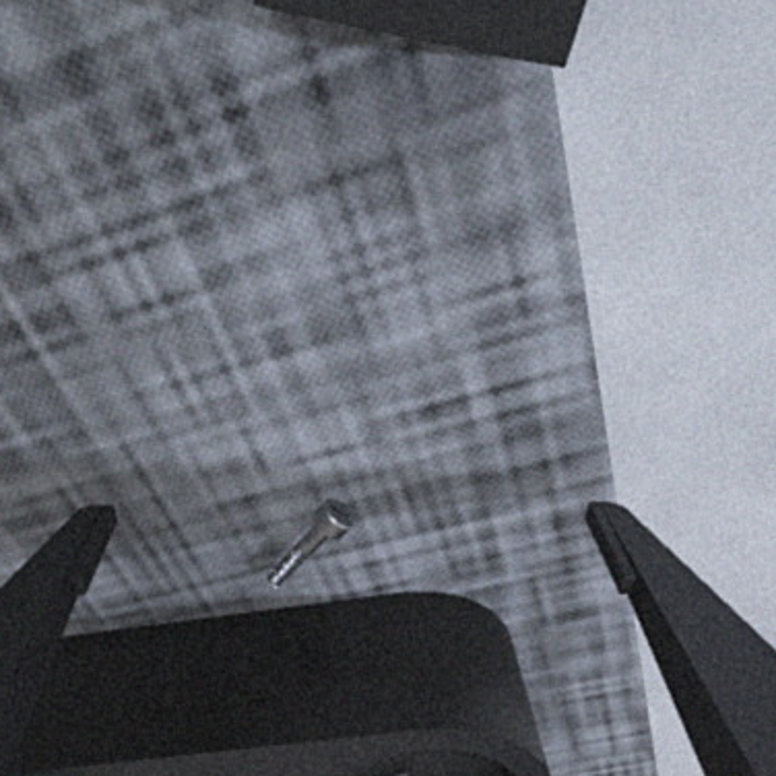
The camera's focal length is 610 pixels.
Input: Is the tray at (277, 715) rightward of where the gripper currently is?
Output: no
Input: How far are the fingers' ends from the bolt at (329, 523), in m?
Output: about 0.005 meters
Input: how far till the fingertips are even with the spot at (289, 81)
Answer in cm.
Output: about 1.0 centimeters
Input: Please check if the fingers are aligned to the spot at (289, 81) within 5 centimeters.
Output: no
